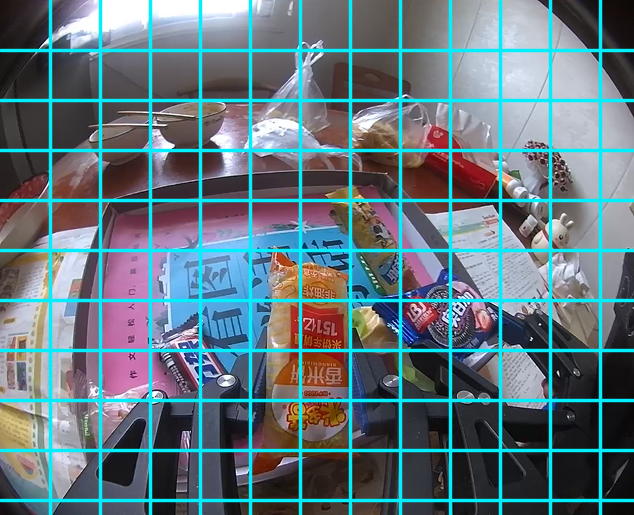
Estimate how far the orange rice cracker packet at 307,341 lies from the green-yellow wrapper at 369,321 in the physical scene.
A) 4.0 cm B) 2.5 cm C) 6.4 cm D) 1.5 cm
C) 6.4 cm
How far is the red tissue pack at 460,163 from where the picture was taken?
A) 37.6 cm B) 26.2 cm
A) 37.6 cm
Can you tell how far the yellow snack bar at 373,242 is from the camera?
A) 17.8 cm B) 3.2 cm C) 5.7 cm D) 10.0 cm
A) 17.8 cm
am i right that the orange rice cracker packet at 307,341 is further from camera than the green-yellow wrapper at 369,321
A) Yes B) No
B) No
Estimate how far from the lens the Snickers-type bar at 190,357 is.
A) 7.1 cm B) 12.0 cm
B) 12.0 cm
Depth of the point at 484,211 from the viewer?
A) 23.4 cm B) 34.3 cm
B) 34.3 cm
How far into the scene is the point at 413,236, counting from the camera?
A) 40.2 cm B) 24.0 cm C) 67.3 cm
B) 24.0 cm
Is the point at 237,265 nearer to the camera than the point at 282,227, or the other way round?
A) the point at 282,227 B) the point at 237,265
B) the point at 237,265
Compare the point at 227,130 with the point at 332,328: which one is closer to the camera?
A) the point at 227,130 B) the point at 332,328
B) the point at 332,328
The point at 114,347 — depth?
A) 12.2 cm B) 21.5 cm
A) 12.2 cm
